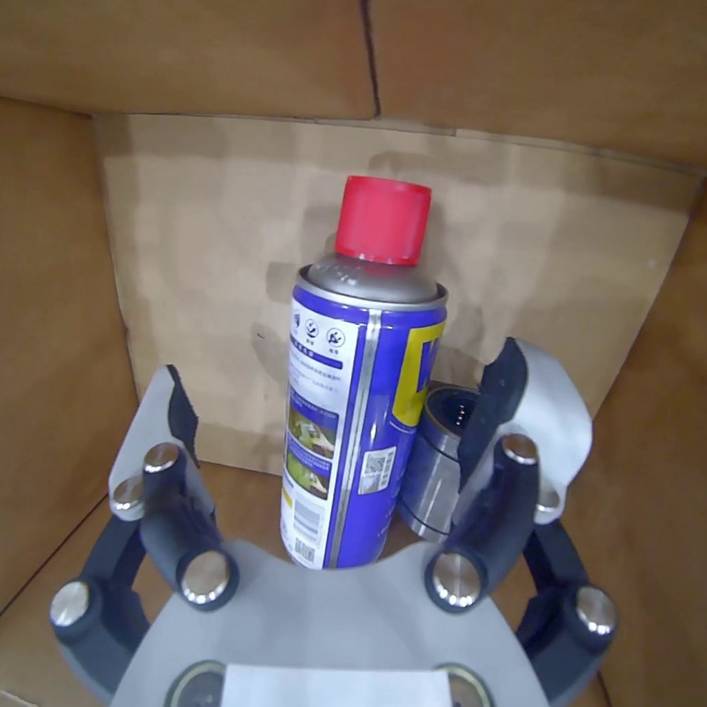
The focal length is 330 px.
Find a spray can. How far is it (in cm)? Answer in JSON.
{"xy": [367, 314], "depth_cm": 10.7}
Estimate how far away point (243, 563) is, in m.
0.061
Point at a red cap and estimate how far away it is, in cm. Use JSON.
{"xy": [382, 221], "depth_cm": 10.7}
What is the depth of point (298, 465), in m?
0.138
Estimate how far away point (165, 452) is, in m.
0.082
